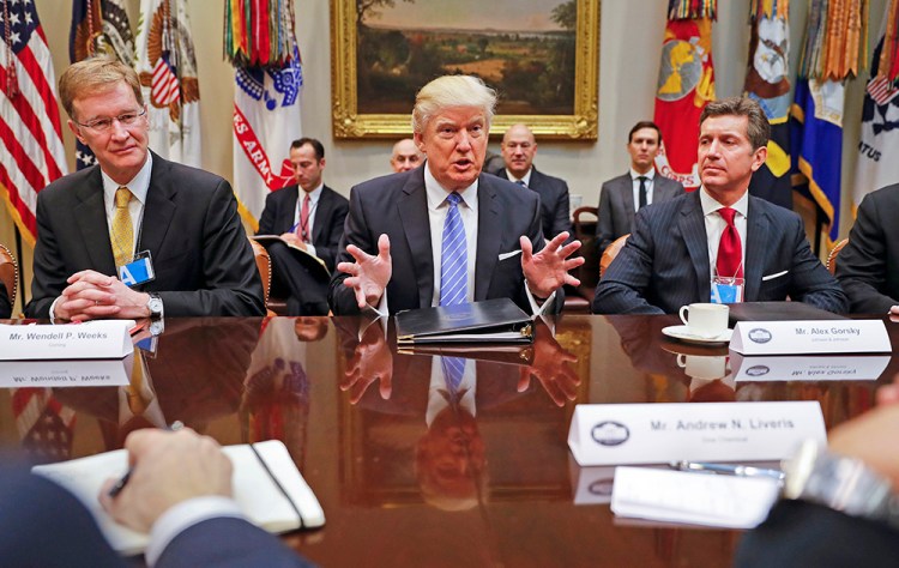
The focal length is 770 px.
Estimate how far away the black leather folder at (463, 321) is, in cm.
182.4
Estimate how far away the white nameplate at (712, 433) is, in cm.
104.7
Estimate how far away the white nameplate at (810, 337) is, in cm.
169.0
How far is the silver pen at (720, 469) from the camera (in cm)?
98.6
